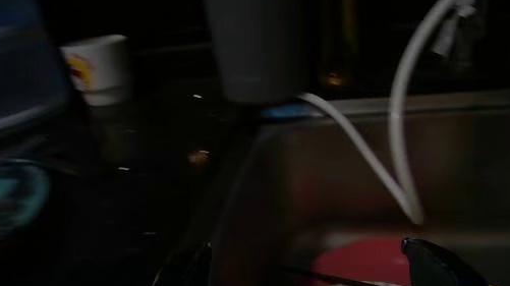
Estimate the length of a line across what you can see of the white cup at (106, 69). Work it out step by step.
Real size ≈ 7.7 cm
Opposite edges: (71, 76), (128, 66)
Apparent size = sqrt((128 - 71)^2 + (76 - 66)^2) = 58 px
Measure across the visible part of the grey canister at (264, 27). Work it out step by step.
Real size ≈ 10.7 cm
Opposite edges: (211, 30), (304, 26)
Apparent size = sqrt((304 - 211)^2 + (30 - 26)^2) = 93 px
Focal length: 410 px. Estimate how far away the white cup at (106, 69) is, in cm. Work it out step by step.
Distance = focal length * real size / apparent size = 410 * 7.7 / 58 = 54.4 cm
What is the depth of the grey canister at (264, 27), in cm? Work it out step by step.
Distance = focal length * real size / apparent size = 410 * 10.7 / 93 = 47.2 cm
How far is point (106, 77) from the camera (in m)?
0.555
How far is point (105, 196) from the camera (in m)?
0.324
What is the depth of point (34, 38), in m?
0.528
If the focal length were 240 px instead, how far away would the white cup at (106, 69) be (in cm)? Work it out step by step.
Distance = focal length * real size / apparent size = 240 * 7.7 / 58 = 31.9 cm
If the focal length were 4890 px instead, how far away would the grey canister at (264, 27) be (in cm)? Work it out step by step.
Distance = focal length * real size / apparent size = 4890 * 10.7 / 93 = 562.6 cm
